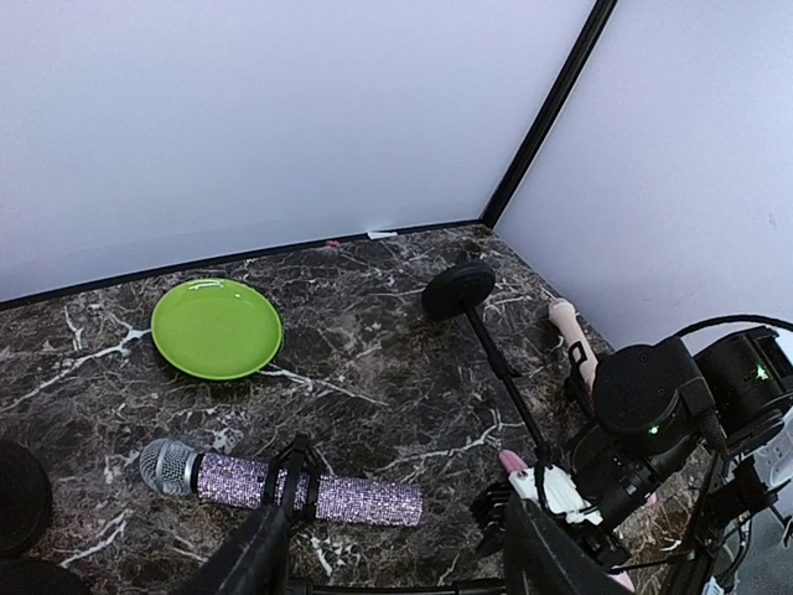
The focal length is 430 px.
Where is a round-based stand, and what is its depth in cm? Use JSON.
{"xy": [468, 282], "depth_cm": 56.8}
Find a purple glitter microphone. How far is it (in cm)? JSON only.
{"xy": [175, 470], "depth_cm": 29.3}
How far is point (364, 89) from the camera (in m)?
0.534
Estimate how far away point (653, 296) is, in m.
0.744
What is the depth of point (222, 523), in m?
0.316
